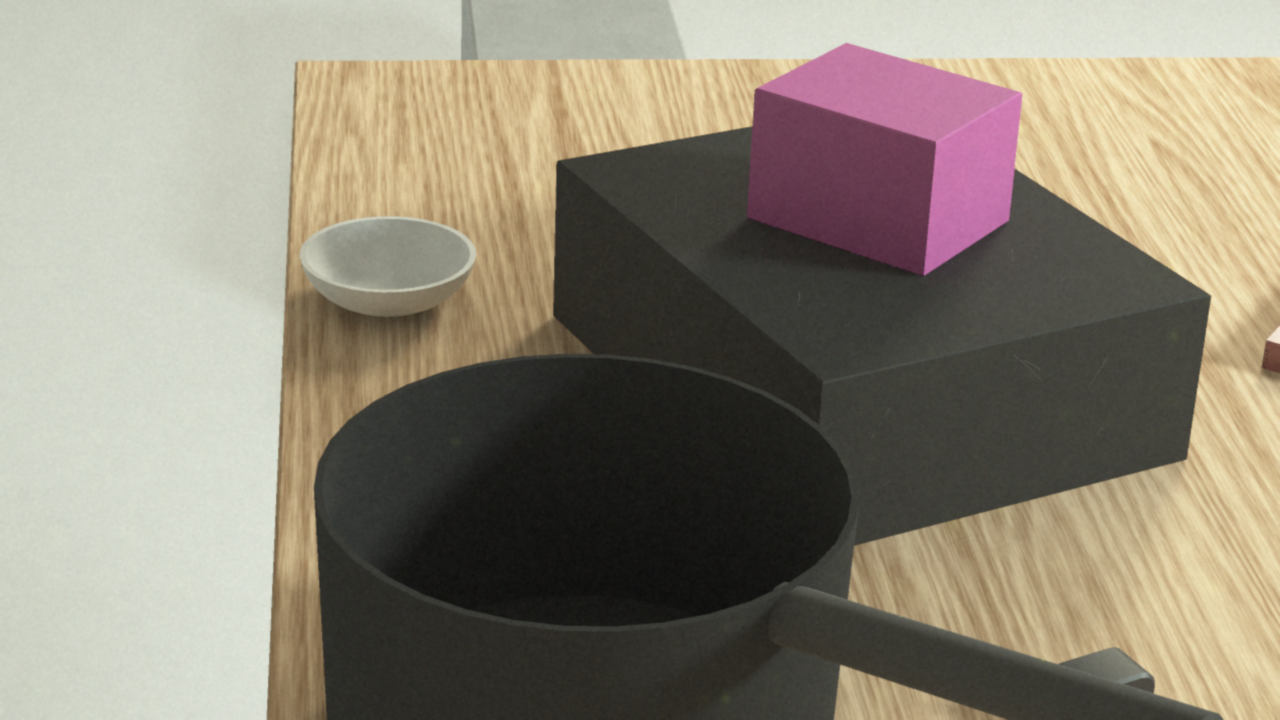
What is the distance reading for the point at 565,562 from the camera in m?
1.105

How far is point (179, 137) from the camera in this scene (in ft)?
11.913

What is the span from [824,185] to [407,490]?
27.5 cm

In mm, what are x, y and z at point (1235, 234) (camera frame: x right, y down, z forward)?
(328, -69, 1465)

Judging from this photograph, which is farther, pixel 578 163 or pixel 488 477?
pixel 578 163

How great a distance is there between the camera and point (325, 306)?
134.9 centimetres

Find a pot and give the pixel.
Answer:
[623, 543]

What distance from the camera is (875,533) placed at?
116.4 centimetres

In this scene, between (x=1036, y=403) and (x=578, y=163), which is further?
(x=578, y=163)

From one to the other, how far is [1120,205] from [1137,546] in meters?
0.369

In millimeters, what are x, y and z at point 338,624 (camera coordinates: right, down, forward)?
(-108, 95, 952)

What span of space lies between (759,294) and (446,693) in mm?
326

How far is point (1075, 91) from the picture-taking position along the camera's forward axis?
5.395ft

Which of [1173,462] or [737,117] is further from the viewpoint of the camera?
[737,117]

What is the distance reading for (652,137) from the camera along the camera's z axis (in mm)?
1557

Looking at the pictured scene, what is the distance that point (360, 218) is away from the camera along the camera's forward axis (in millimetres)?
1383

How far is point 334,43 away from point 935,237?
285.3 centimetres

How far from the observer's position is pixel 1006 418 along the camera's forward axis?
3.844 ft
